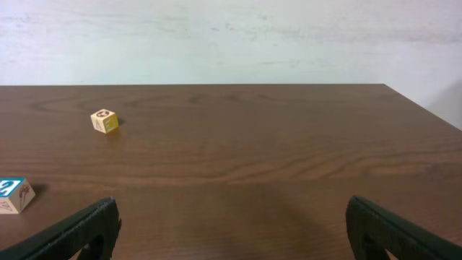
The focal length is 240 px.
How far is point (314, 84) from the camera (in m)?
0.649
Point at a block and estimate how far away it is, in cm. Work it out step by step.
Location: (16, 191)
Edge pixels: (17, 178), (17, 213)
Span in pixels = 213 - 178 = 35 px
Actual span ≈ 4.2 cm
Distance from the camera = focal length × actual span / span in pixels = 240 × 4.2 / 35 = 28.8 cm
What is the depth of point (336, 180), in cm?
34.7
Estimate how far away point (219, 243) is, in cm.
26.1
